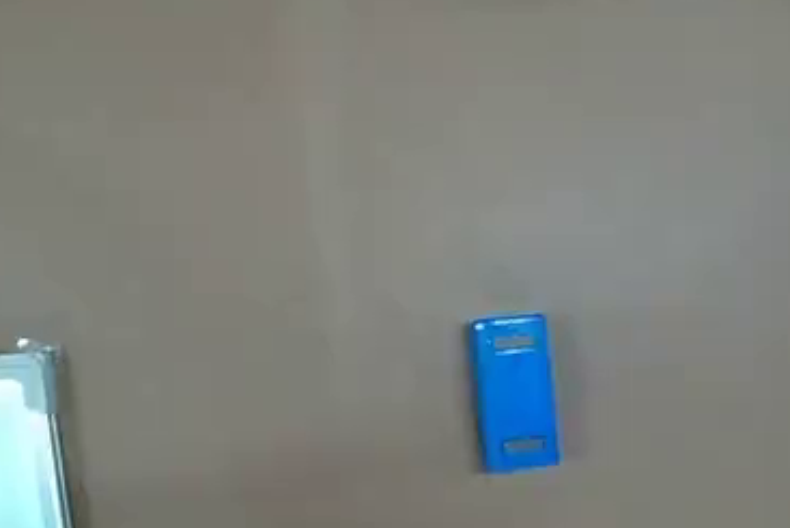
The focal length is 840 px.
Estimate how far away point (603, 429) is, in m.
0.62
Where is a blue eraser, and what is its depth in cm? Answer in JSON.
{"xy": [513, 373], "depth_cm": 58.7}
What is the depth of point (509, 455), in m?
0.59
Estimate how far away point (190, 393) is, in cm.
61.6
